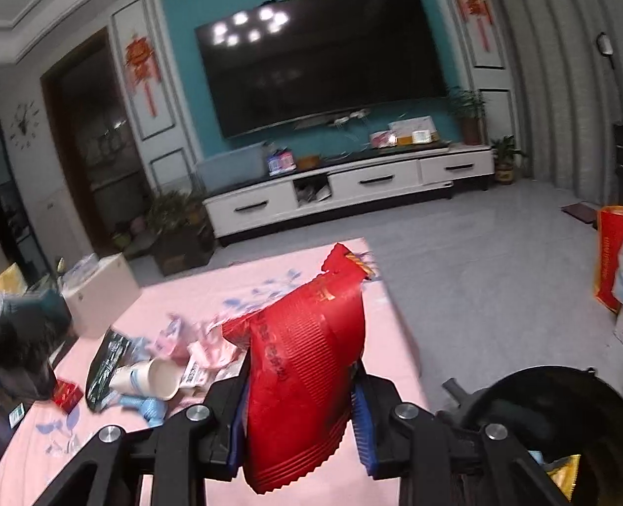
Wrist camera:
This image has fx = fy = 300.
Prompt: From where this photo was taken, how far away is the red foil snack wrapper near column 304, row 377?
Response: 82 mm

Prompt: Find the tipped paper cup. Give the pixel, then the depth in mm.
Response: column 150, row 377, 313 mm

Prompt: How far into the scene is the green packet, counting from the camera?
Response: 384 mm

